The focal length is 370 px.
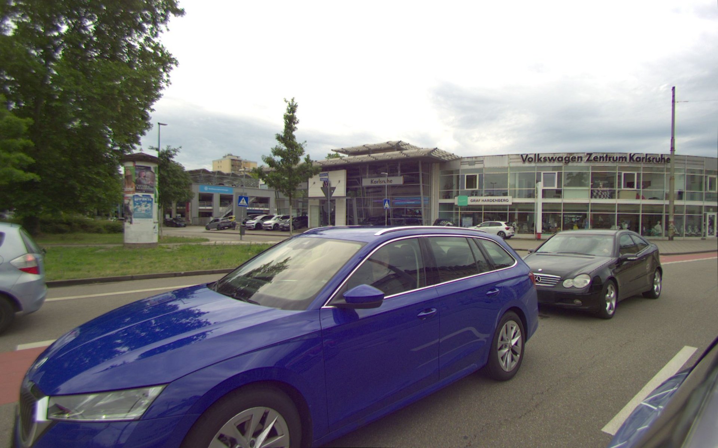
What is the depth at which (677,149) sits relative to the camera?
30.6 meters

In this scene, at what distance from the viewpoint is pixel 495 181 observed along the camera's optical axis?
37.7m

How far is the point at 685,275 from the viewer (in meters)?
10.9

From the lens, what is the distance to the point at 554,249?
7820 millimetres

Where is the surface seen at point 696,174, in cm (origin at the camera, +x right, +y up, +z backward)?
(3354, 429, -3642)

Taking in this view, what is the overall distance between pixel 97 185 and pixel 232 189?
50.3 metres

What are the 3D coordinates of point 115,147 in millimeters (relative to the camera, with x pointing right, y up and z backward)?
(-16487, 4792, -25662)

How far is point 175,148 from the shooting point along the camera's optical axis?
79.0ft

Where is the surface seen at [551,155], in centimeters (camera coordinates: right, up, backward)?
(1713, 540, -3218)

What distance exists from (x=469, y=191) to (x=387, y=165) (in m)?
8.44

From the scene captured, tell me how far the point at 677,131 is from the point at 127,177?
39.8 meters

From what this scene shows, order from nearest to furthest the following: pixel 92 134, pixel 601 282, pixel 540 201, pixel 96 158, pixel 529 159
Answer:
pixel 601 282 < pixel 92 134 < pixel 96 158 < pixel 540 201 < pixel 529 159

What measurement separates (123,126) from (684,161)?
145 feet

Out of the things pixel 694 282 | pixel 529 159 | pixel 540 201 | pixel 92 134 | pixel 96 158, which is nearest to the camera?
pixel 694 282

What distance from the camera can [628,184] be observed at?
1386 inches

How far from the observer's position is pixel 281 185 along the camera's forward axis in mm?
16666

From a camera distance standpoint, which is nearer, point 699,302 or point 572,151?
point 699,302

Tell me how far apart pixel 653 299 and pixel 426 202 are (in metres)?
30.4

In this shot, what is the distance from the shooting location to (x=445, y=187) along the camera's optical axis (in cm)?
3741

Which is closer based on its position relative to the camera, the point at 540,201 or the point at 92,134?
the point at 92,134

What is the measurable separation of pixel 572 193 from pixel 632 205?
20.1 feet

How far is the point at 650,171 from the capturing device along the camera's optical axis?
33971 millimetres

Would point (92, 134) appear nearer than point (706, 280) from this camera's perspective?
No
